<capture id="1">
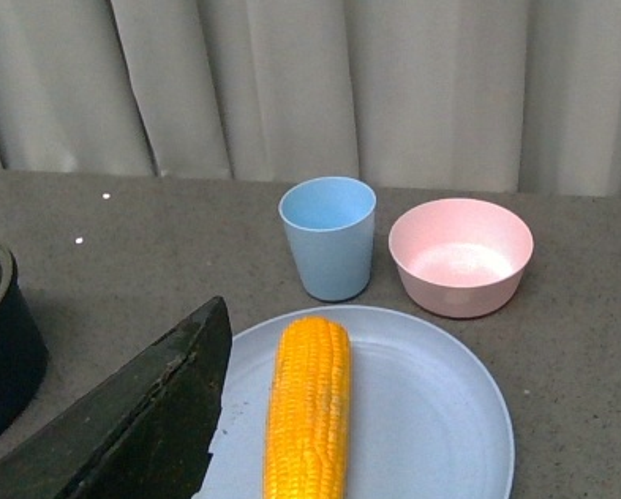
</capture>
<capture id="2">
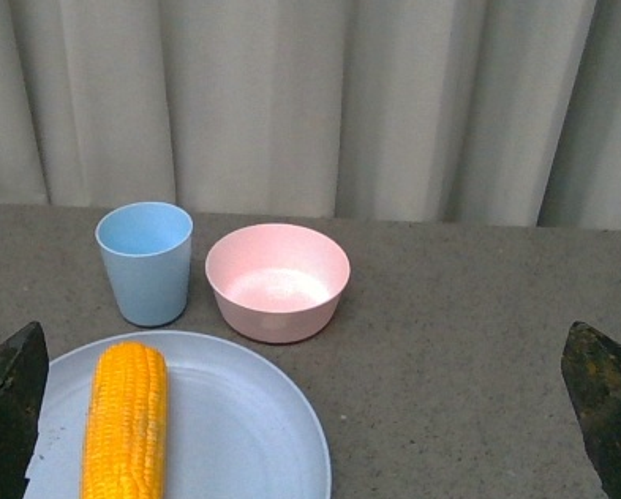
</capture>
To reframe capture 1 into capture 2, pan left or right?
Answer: right
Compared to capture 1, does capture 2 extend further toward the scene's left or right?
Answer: right
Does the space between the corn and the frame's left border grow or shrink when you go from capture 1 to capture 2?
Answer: shrink
